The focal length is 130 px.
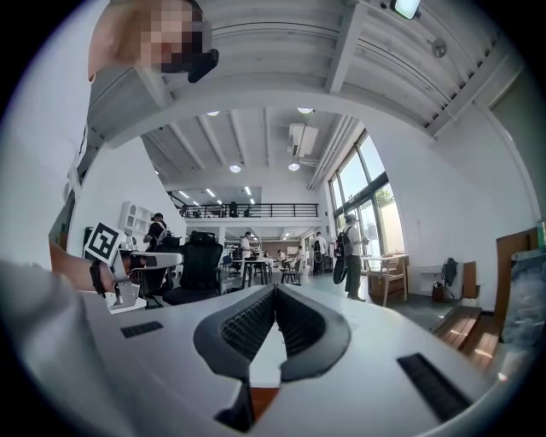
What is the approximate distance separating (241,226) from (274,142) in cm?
477.2

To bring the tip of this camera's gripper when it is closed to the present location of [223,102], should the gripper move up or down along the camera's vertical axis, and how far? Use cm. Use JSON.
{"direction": "up", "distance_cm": 137.2}

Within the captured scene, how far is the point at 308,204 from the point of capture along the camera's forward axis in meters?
7.285

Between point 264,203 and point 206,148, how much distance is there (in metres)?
4.744

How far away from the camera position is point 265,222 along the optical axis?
22.794 feet

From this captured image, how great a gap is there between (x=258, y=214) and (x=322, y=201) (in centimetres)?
366.6

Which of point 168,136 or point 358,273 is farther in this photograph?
point 168,136

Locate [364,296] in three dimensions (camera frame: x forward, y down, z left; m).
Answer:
(2.046, 1.537, -1.801)

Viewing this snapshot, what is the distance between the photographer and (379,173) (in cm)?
302.4

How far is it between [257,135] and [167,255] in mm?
7093

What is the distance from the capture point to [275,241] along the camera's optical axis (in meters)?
7.786

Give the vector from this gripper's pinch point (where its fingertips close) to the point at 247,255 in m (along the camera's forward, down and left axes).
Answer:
(4.357, 1.234, 0.926)

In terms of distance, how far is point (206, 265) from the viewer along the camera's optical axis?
155.0 cm

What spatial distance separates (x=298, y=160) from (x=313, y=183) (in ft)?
5.292

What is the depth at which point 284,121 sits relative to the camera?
492.9 centimetres

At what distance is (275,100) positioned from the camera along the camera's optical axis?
1147 mm

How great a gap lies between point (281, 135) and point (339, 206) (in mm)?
4395

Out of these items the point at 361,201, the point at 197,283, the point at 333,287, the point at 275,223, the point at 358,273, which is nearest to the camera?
the point at 197,283

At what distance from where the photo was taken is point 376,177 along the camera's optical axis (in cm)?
315.9

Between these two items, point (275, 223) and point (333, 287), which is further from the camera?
point (275, 223)

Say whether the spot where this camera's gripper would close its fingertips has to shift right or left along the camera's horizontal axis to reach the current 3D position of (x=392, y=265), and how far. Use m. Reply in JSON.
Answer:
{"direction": "right", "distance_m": 2.312}

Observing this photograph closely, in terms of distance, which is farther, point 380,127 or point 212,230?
point 212,230

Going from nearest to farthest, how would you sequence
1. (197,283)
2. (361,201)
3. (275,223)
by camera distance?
(197,283)
(361,201)
(275,223)

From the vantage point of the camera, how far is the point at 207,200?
352.95 inches

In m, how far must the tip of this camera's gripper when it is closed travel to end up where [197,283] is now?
1.848

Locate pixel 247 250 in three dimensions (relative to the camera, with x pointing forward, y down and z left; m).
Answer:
(4.473, 1.102, 0.931)

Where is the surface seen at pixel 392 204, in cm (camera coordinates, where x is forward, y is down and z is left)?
(264.8, -38.7, -306.4)
